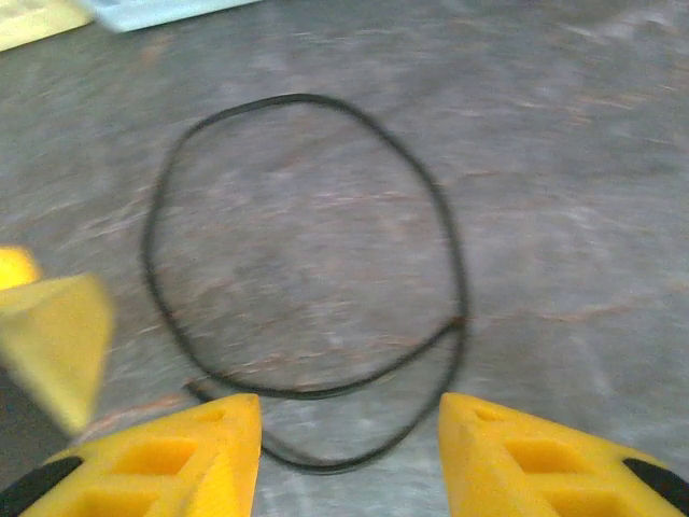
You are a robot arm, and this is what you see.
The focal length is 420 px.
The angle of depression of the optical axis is 71 degrees.
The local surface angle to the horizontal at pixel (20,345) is 77 degrees.
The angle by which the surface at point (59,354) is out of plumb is 18 degrees.
